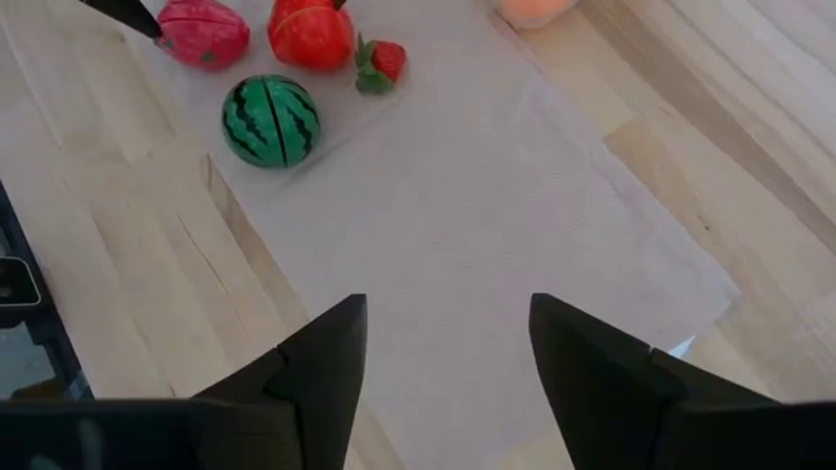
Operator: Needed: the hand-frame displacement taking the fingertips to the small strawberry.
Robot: 3.3cm to the left; 7.2cm up; 21.7cm forward
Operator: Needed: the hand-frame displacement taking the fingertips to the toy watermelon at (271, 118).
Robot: 9.9cm to the left; 3.4cm up; 17.3cm forward
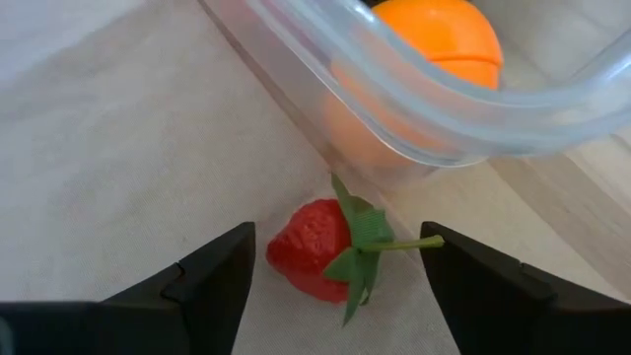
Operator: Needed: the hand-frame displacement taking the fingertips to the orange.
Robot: 2.6cm to the right; 6.4cm up; 0.1cm forward
